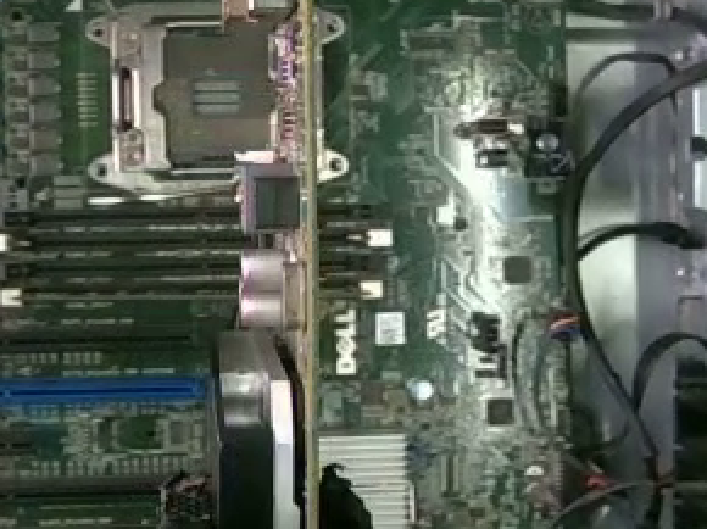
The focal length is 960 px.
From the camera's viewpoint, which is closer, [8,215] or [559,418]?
[8,215]

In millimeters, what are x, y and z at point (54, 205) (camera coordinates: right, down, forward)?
(-119, -23, 370)

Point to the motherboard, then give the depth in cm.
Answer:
(464, 198), 40.0 cm

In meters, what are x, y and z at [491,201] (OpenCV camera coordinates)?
(0.055, -0.026, 0.402)

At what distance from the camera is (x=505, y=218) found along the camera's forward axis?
1.323 ft

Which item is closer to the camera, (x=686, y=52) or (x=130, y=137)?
(x=130, y=137)

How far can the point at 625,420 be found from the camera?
41.6cm

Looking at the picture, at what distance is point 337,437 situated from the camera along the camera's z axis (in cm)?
39.4

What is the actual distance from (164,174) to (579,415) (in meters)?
0.199

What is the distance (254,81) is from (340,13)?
0.045 meters

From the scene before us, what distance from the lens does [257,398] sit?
0.136 meters

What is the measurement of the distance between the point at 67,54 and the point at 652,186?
0.251 meters

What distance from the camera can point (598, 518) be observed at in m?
0.413

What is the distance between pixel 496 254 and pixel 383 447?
3.56 inches

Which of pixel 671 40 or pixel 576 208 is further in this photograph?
pixel 671 40

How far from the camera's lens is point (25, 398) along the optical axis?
0.370 m

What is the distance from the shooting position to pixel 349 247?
1.272 feet

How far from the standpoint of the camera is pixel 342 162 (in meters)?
0.389
